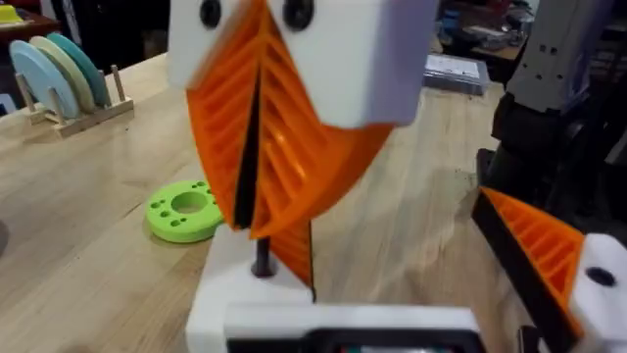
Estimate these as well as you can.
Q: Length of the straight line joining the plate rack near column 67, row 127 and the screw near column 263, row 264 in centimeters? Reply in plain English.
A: roughly 49.5 centimeters
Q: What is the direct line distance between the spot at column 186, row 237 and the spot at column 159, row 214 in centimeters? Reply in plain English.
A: Approximately 4.1 centimeters.
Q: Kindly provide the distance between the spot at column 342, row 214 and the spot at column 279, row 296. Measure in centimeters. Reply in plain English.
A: 28.2 centimeters or so.
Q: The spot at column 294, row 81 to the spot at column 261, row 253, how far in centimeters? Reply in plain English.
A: It's about 7.8 centimeters.
